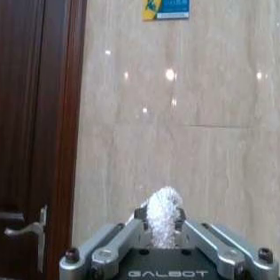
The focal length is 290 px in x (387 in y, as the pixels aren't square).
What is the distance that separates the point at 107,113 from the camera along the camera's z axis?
29.47 inches

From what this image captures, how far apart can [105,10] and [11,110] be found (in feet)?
1.27

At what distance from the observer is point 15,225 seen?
2.845ft

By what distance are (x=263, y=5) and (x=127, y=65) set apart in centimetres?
36.1

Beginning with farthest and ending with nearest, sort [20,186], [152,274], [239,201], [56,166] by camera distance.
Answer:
1. [20,186]
2. [56,166]
3. [239,201]
4. [152,274]

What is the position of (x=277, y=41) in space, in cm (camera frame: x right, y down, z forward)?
(34.1, -18.4, 69.4)

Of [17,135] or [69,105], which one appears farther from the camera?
[17,135]

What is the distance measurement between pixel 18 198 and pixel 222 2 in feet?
2.35

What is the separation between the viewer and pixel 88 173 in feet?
2.44

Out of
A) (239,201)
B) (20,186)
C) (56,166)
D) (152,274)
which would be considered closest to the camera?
(152,274)

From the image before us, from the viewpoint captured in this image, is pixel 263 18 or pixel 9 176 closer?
pixel 263 18

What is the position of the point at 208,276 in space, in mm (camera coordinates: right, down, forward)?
(31, 45, 131)

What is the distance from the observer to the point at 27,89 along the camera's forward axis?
90.2cm

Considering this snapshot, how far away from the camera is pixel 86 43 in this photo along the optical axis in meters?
0.77

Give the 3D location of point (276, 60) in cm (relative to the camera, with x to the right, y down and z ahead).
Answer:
(33.4, -14.6, 69.1)

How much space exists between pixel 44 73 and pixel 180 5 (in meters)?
0.44

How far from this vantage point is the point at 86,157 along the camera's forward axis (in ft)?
2.46

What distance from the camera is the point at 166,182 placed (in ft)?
2.31

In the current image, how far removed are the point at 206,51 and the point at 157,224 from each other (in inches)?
23.27

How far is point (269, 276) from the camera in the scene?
0.13m

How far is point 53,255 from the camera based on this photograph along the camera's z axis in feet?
2.38

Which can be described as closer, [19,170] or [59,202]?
[59,202]

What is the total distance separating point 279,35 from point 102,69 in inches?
17.79
